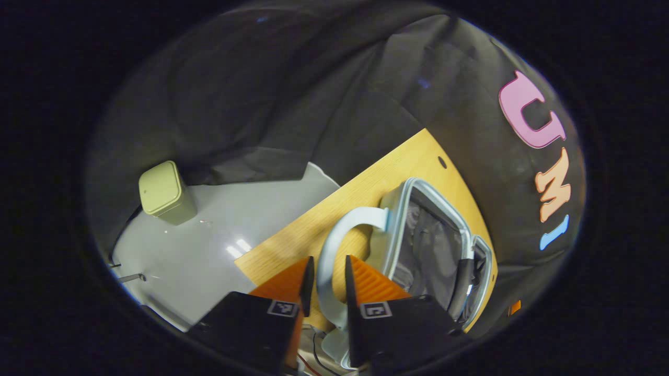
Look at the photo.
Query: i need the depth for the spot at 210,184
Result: From where the picture was taken, the spot at 210,184 is about 69.5 centimetres away.
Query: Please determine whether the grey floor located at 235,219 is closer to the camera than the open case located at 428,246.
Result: no
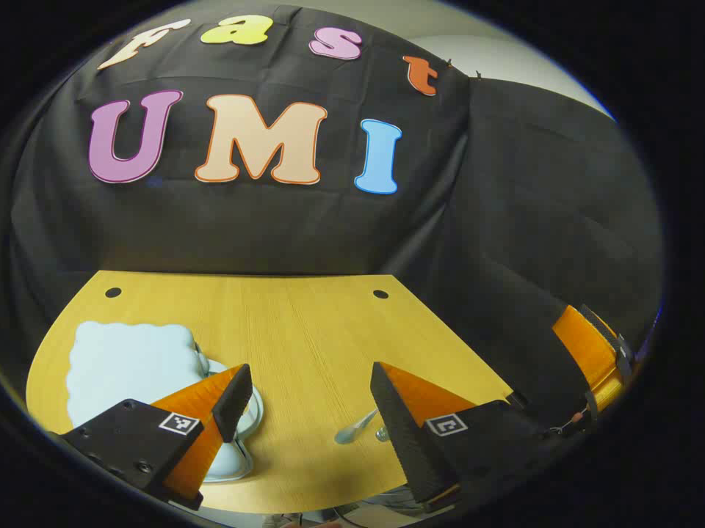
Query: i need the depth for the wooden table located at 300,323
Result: From where the picture was taken, the wooden table located at 300,323 is about 54.2 centimetres away.
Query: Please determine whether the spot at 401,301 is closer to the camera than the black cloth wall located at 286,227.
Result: no
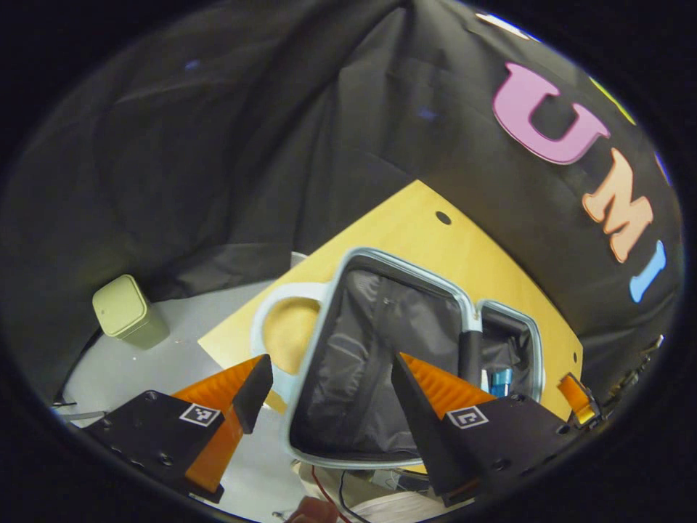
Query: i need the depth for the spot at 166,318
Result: From where the picture was taken, the spot at 166,318 is about 76.4 centimetres away.
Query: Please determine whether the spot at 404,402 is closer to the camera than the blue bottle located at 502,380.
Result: yes
